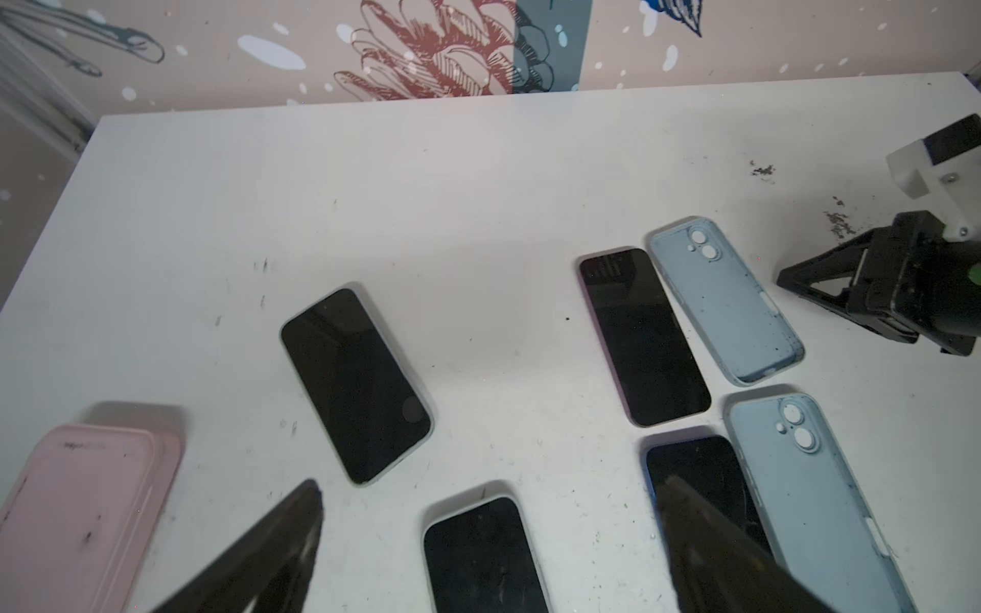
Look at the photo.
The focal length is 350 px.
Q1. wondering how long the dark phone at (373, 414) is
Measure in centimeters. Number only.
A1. 14.5

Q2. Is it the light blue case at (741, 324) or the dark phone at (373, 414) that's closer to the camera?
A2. dark phone

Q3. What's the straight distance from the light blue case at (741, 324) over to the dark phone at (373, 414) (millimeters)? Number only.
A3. 330

